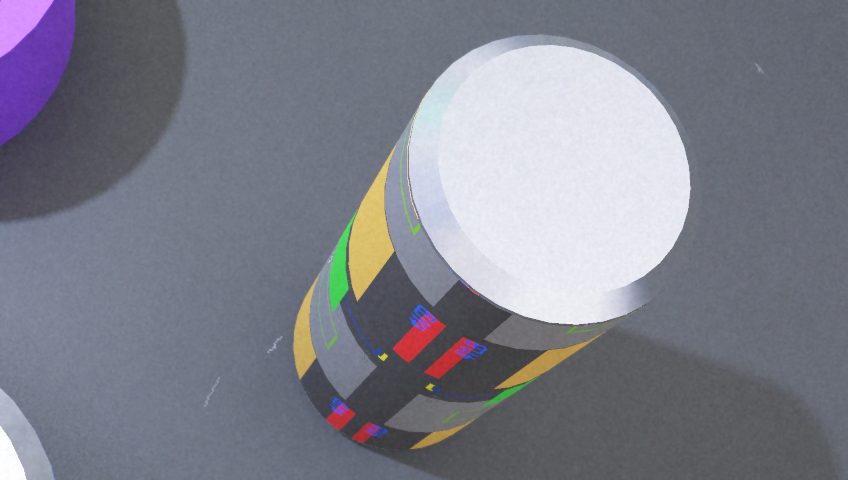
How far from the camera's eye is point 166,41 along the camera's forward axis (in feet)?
1.179

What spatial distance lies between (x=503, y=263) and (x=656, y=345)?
0.161 meters

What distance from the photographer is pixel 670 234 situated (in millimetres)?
225

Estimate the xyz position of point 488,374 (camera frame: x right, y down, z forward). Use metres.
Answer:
(0.012, 0.026, 0.255)

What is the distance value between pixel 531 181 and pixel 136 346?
0.146 meters

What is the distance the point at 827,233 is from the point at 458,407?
0.522ft

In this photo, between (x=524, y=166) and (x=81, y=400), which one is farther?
(x=81, y=400)

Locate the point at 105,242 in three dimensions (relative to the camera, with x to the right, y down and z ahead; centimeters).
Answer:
(-8.1, 0.1, 33.8)

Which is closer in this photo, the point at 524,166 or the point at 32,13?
the point at 524,166

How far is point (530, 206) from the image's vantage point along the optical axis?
22.0 cm

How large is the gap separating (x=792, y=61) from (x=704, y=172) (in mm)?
51

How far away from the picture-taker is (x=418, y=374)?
0.266 meters

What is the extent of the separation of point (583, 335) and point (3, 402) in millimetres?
96

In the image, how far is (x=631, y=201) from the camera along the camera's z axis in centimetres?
22.5

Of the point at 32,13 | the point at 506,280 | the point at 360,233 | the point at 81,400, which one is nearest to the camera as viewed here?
the point at 506,280

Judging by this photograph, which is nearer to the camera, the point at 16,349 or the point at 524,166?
the point at 524,166

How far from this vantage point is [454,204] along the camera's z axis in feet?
0.712

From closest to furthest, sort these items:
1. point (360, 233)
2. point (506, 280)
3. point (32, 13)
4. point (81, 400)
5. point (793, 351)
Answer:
1. point (506, 280)
2. point (360, 233)
3. point (32, 13)
4. point (81, 400)
5. point (793, 351)

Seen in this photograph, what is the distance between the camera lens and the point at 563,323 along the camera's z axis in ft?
0.720

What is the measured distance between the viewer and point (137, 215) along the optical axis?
0.342 metres

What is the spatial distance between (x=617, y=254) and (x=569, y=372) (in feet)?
0.461

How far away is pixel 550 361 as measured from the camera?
0.822ft

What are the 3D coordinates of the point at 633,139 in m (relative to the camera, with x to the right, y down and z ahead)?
(0.036, -0.017, 0.229)
